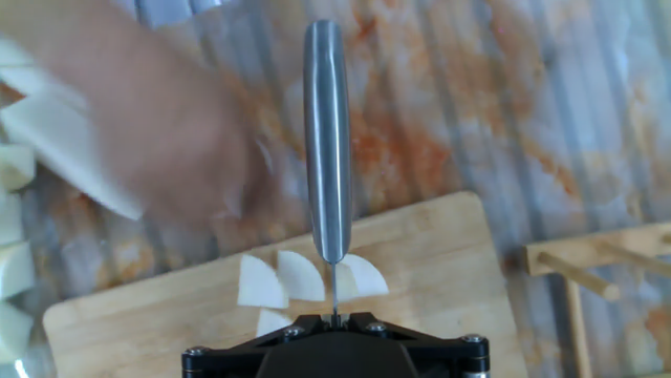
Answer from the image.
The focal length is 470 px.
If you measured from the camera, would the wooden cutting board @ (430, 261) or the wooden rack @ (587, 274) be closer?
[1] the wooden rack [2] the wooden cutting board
1
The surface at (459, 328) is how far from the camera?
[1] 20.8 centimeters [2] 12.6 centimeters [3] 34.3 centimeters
3
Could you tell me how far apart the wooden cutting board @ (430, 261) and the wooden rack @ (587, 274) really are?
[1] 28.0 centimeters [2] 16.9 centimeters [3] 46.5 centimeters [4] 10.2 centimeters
4
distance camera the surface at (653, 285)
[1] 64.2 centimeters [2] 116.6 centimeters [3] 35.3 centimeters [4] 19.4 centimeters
3
